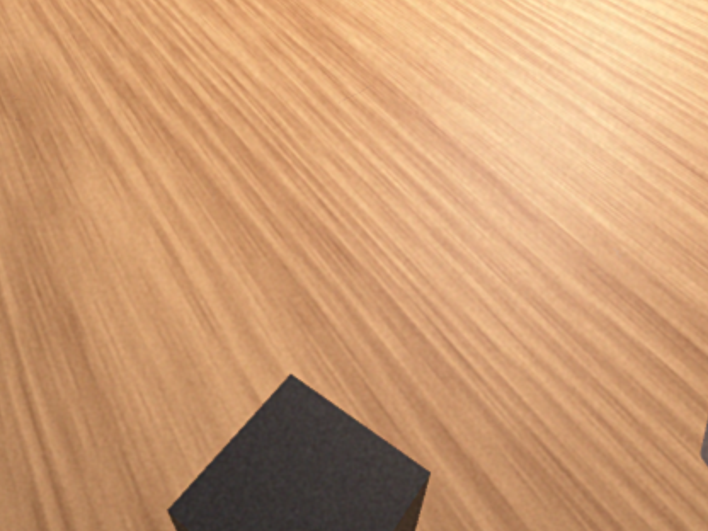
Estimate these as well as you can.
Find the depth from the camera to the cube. 10.3 cm
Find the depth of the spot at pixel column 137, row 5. 28.2 cm
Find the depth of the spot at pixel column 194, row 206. 19.6 cm
